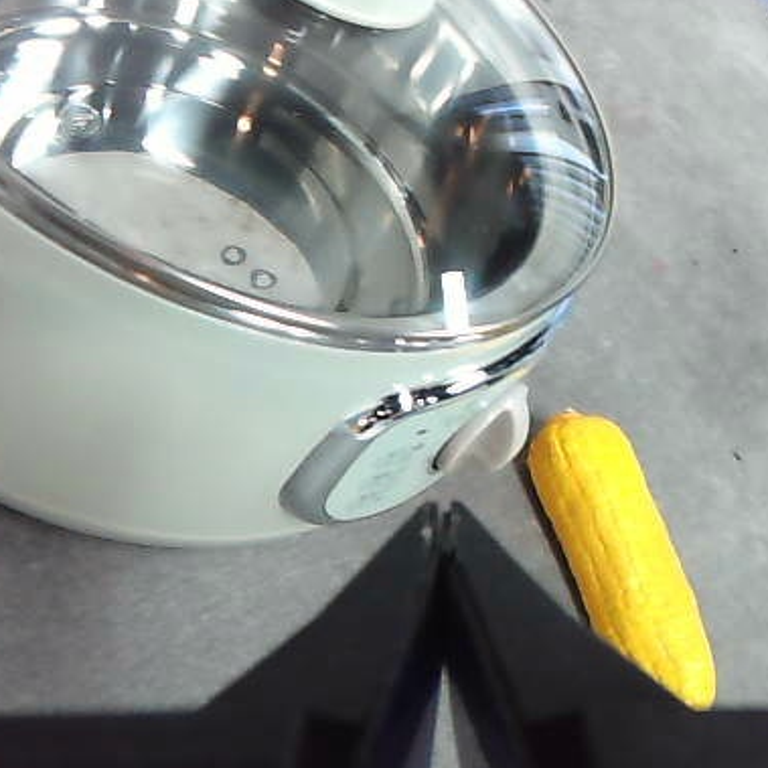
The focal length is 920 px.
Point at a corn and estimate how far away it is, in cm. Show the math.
Pixel: (584, 469)
Endpoints: (577, 583), (671, 545)
Span in the image = sqrt((671 - 577)**2 + (583 - 545)**2) = 101 px
Real span ~ 4.3 cm
Distance from the camera = focal length * real span / span in the image = 920 * 4.3 / 101 = 39.2 cm
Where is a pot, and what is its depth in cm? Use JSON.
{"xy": [193, 219], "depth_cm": 38.6}
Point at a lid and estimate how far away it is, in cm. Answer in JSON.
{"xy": [256, 84], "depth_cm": 38.9}
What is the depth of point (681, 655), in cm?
35.8
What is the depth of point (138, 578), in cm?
30.4
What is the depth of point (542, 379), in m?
0.457
